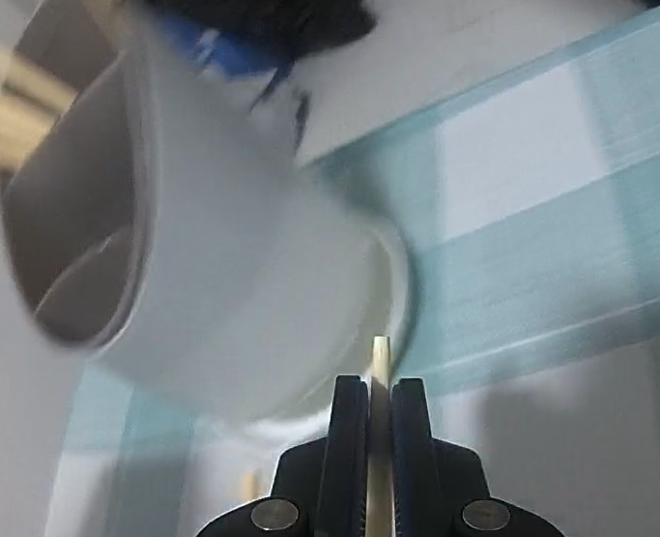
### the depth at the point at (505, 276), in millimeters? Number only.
213

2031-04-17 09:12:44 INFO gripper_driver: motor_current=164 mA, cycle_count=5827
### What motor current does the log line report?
The log reports a motor current of 164 mA.

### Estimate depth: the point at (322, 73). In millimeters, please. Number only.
1349

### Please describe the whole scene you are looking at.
A large, pale, divided container stands on a cloth with teal and white checks. My two black gripper fingers are closed around a thin, light-coloured stick in front of it. Something black and blue lies in the background near the top.

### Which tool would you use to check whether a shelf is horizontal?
A spirit level.

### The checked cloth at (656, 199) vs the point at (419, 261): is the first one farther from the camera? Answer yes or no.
no

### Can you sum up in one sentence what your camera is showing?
My black gripper is holding a thin pale stick near a whitish container on a teal and white checked cloth.

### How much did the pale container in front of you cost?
I can't tell its price from a photo.

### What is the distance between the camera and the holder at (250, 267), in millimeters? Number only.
180

